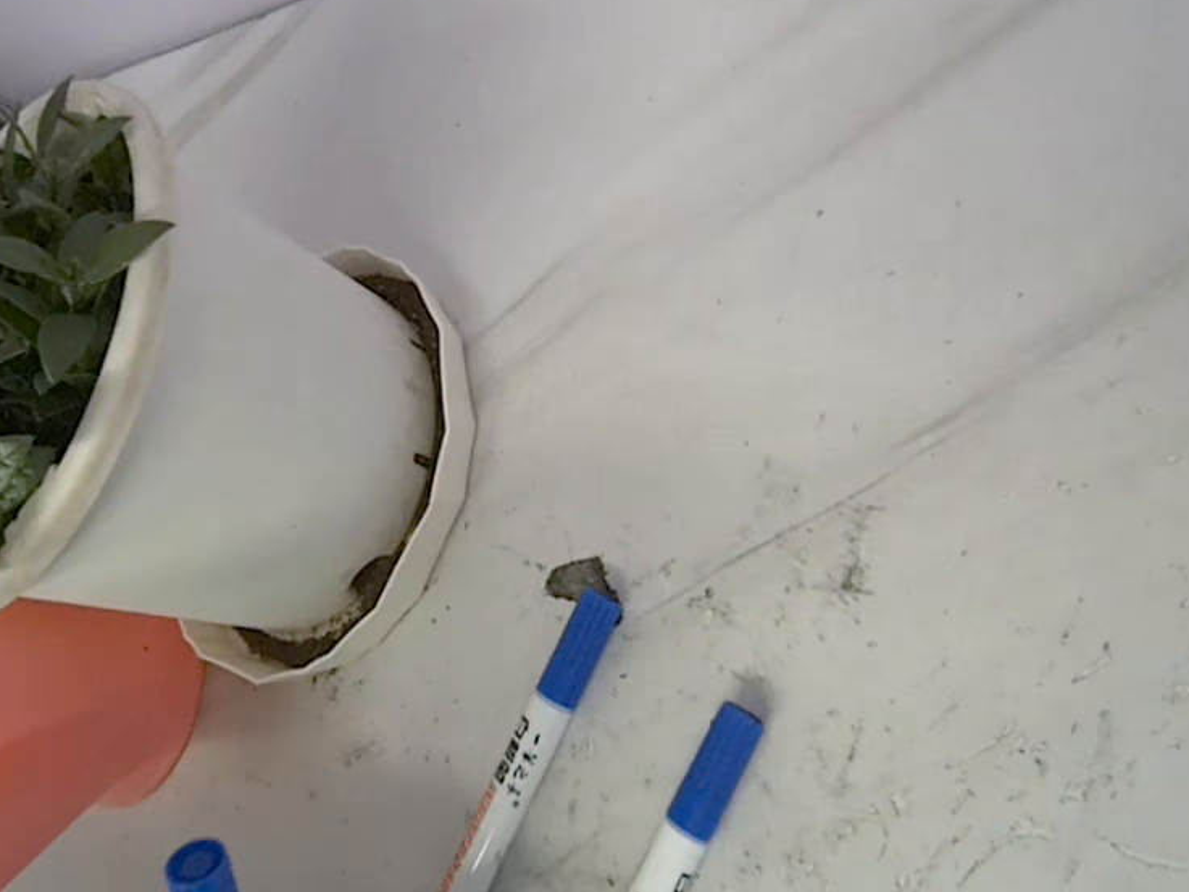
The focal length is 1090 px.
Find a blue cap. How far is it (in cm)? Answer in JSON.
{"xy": [721, 758], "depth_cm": 29.6}
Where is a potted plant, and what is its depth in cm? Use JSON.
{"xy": [108, 410], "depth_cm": 28.6}
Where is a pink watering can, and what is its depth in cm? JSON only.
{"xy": [33, 712], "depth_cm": 39.6}
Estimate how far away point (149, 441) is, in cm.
30.3
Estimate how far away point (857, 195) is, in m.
0.33
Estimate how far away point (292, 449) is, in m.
0.35
